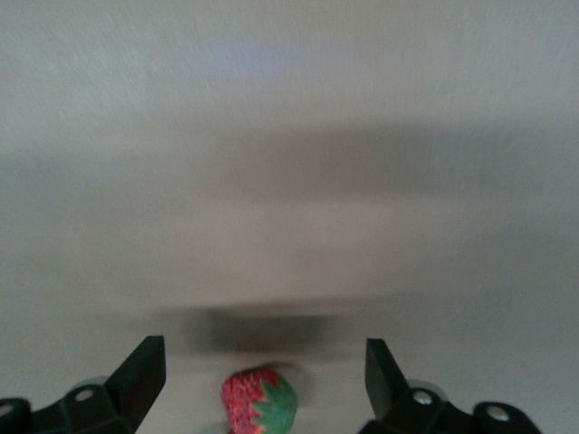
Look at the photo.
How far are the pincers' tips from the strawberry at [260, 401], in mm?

About 29 millimetres.

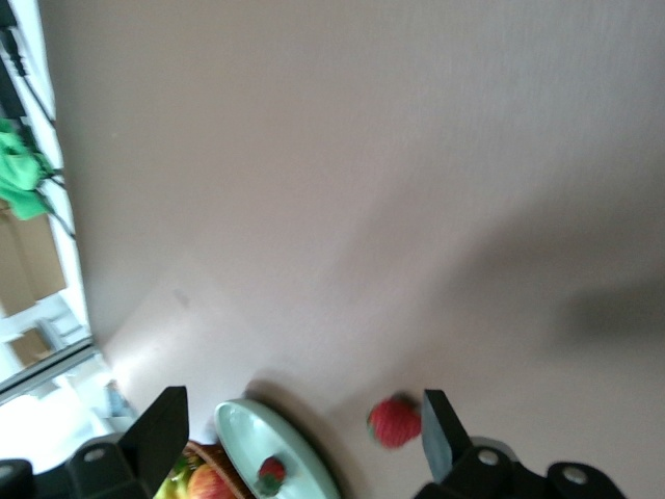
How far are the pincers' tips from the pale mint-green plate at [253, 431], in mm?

About 377 millimetres.

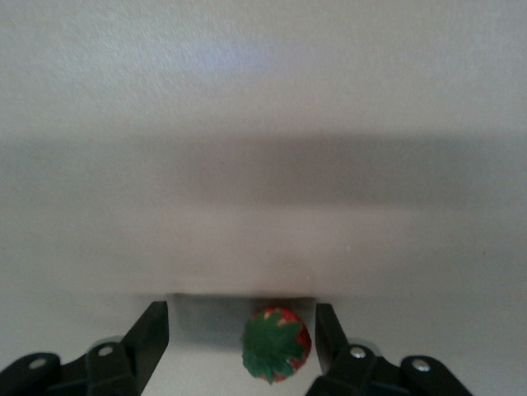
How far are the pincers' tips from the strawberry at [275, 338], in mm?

About 33 millimetres.

